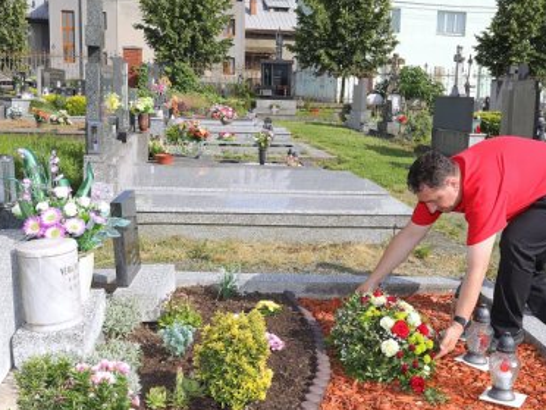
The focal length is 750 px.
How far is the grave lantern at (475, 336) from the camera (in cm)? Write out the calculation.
Edge pixels: (487, 304), (464, 364)
Actual size ≈ 34.4 cm
Apparent size = sqrt((487 - 464)^2 + (364 - 304)^2) = 64 px
Distance = focal length * actual size / apparent size = 750 * 34.4 / 64 = 403.1 cm
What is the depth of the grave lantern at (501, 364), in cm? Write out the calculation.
Edge pixels: (505, 333), (499, 403)
Actual size ≈ 32.7 cm
Apparent size = sqrt((505 - 499)^2 + (403 - 333)^2) = 70 px
Distance = focal length * actual size / apparent size = 750 * 32.7 / 70 = 350.4 cm
